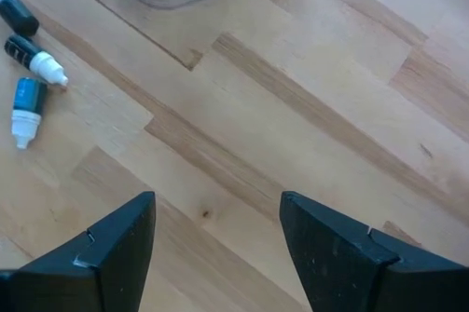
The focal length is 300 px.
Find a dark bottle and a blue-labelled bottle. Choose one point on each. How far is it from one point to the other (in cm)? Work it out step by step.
Dark bottle: at (16, 14), depth ≈ 21.6 cm
Blue-labelled bottle: at (31, 91), depth ≈ 20.7 cm
Gap across the image ≈ 6.0 cm
Depth gap = 21.6 − 20.7 = 0.9 cm
Total distance = √(gap across the image² + depth gap²) = √(6.0² + 0.9²) = 6.1 cm
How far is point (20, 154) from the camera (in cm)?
21.8
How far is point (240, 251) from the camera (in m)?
0.215
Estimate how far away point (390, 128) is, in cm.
23.2
